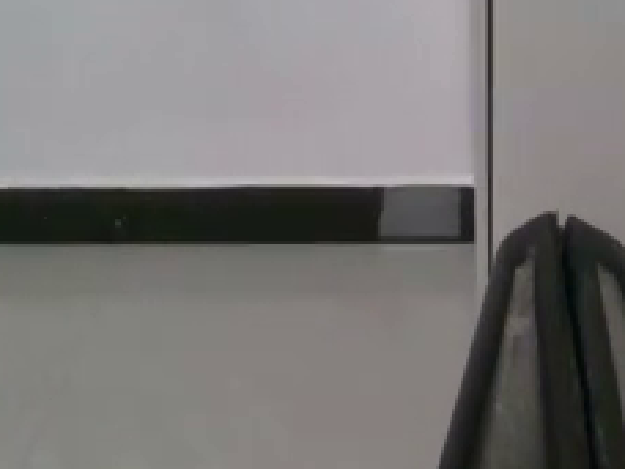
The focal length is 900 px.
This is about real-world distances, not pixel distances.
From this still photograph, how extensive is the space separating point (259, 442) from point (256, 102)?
0.349 m

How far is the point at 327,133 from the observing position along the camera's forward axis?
3.201ft

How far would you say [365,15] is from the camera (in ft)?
2.913

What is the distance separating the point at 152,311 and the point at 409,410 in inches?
12.24

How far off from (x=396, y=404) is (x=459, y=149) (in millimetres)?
283

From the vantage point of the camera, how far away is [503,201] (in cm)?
64.5

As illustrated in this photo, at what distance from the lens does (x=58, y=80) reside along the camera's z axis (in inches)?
38.84

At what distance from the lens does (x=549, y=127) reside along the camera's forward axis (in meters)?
0.607

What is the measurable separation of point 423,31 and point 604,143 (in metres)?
0.325

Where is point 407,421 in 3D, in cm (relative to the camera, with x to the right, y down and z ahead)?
(9.1, 17.6, 83.9)

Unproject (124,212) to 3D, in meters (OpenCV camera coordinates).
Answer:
(-0.201, -0.022, 1.064)

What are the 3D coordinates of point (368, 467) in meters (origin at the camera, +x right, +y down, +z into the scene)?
(0.052, 0.210, 0.804)

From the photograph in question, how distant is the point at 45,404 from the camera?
0.923 m

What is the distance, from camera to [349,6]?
887 millimetres

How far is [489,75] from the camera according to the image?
58.6 centimetres

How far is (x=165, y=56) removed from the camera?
0.949 meters

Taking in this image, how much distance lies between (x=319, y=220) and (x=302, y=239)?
0.033 m

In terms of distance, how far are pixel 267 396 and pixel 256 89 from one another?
0.313 m
